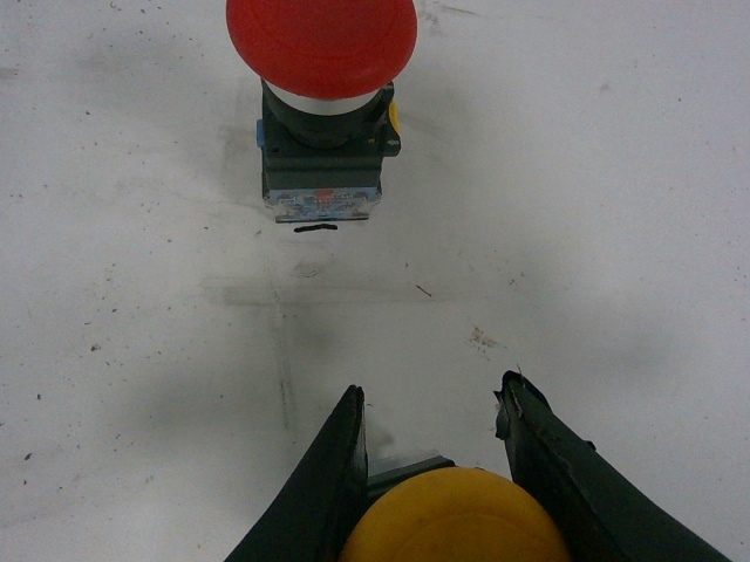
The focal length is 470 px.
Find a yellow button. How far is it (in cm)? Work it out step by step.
Position in the image: (452, 521)
Edges: (365, 514), (547, 514)
Apparent span = 547 - 365 = 182 px
Real span ≈ 2.8 cm
Distance from the camera = focal length × real span / apparent span = 470 × 2.8 / 182 = 7.2 cm
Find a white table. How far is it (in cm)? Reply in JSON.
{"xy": [586, 177], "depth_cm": 18.6}
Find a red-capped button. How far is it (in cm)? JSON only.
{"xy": [321, 48], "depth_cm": 9.1}
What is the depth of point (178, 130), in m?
0.167
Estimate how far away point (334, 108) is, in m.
0.108
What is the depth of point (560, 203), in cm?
18.1
